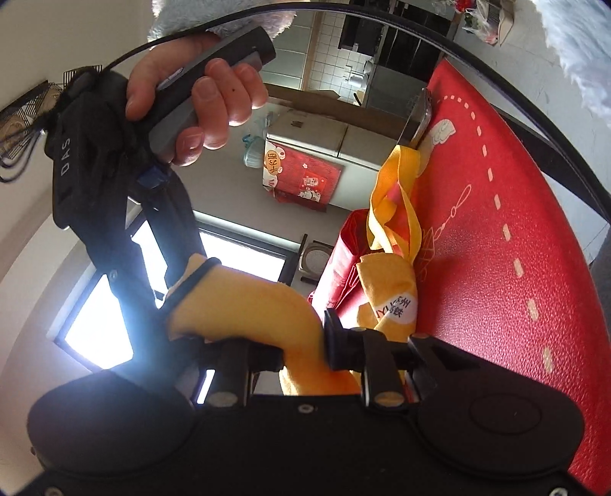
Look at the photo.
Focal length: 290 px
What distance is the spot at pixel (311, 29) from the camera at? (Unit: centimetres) 291.3 centimetres from the camera.
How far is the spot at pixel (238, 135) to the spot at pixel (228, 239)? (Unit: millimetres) 944 millimetres or so.
